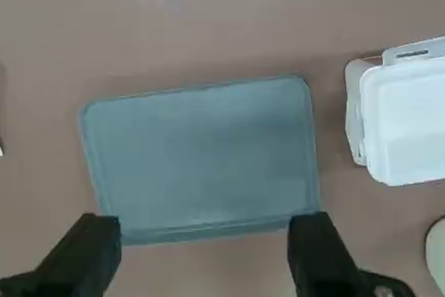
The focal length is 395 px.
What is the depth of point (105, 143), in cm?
61.1
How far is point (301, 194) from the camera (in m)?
0.62
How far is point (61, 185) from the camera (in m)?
0.64
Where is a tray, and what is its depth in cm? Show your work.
Location: (205, 160)
Edges: (91, 176), (314, 149)
Span in the image = √((314 - 91)² + (176 - 149)²) = 225 px
True span ≈ 35.3 cm
Distance from the camera = focal length × true span / span in the image = 395 × 35.3 / 225 = 62.0 cm
